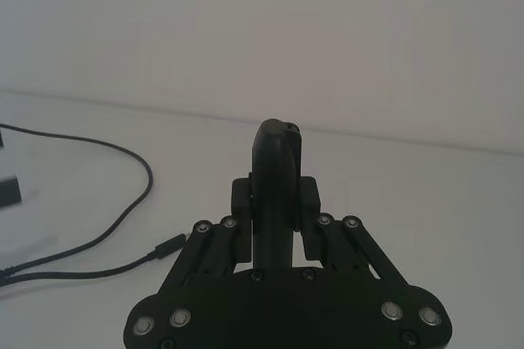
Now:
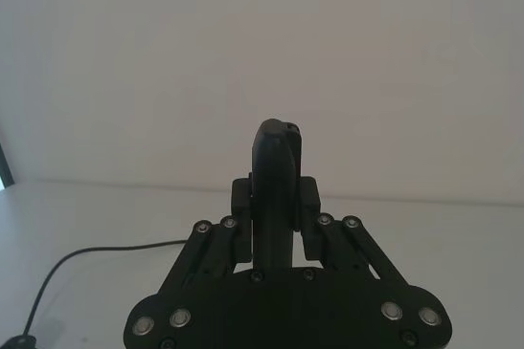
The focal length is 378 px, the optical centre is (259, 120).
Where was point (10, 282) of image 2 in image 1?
out of view
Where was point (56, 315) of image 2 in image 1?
out of view
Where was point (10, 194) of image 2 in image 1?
out of view
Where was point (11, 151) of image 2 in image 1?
out of view
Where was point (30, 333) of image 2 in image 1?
out of view
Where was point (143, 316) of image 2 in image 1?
on the gripper
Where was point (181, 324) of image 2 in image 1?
on the gripper
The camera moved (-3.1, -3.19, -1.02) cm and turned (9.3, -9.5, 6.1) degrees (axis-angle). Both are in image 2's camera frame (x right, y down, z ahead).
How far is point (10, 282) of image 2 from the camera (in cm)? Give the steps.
In image 1: out of view, so can't triangulate
Estimated depth ≈ 46.6 cm
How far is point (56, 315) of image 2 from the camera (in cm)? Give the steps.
In image 1: out of view, so can't triangulate
Estimated depth ≈ 40.6 cm
